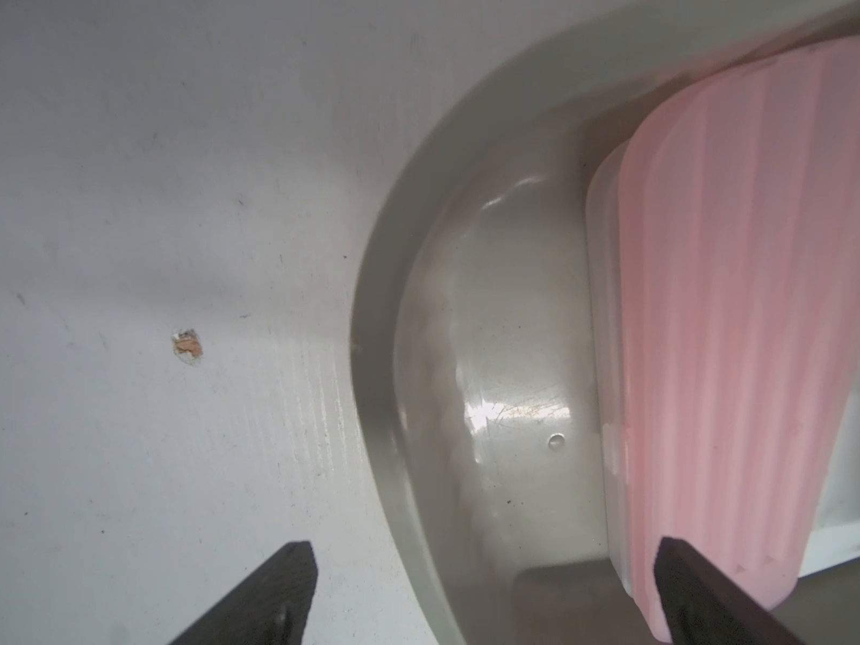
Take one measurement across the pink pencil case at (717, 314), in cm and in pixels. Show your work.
Real span ~ 20.5 cm
Opposite edges: (640, 609), (787, 52)
Span in pixels = sqrt((787 - 640)**2 + (609 - 52)**2) = 576 px
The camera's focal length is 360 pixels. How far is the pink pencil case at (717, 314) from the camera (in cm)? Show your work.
Distance = focal length * real span / span in pixels = 360 * 20.5 / 576 = 12.8 cm
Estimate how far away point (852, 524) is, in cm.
18.5
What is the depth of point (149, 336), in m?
0.128
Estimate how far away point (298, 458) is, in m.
0.155
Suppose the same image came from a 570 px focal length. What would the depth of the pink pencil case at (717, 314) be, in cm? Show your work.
Distance = focal length * real span / span in pixels = 570 * 20.5 / 576 = 20.3 cm
